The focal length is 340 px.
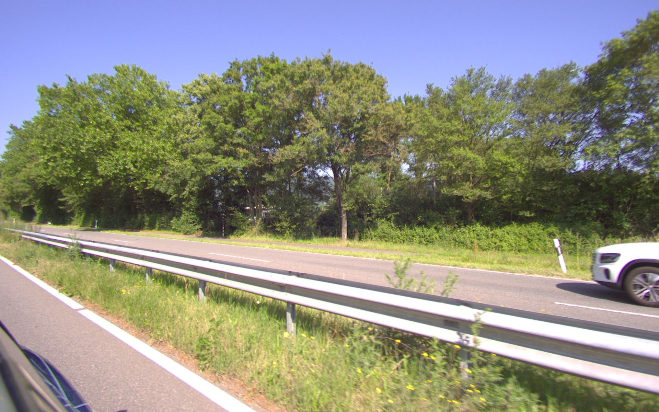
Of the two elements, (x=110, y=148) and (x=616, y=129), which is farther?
(x=110, y=148)

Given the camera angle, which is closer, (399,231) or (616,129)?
(616,129)

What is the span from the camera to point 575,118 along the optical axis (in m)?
19.7

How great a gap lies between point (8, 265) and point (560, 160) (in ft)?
80.6

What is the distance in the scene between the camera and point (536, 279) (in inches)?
370

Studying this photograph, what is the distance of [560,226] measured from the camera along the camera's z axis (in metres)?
20.3

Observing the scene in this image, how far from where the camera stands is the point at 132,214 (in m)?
41.8

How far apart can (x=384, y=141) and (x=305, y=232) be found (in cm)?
782

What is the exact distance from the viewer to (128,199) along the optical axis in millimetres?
39321

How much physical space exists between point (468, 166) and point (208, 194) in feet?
74.6

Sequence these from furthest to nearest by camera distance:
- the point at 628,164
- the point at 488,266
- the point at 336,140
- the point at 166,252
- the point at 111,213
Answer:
the point at 111,213
the point at 628,164
the point at 336,140
the point at 166,252
the point at 488,266

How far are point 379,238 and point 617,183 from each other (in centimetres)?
1448

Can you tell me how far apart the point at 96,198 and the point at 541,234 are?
53.9 metres

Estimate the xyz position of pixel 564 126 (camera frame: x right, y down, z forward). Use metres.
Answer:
(13.68, -4.34, 19.50)

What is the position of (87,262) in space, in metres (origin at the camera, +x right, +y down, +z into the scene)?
(-6.22, 1.45, 8.97)

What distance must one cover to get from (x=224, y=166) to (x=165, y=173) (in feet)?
57.0

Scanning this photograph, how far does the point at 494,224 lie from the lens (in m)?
23.7

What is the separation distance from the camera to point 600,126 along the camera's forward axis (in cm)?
1970

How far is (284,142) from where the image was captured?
23489mm

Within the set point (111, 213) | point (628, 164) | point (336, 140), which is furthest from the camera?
point (111, 213)

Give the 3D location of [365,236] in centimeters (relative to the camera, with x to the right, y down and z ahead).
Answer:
(330, 246, 2751)

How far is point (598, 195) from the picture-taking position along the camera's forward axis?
19713mm

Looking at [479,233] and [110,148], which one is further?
[110,148]
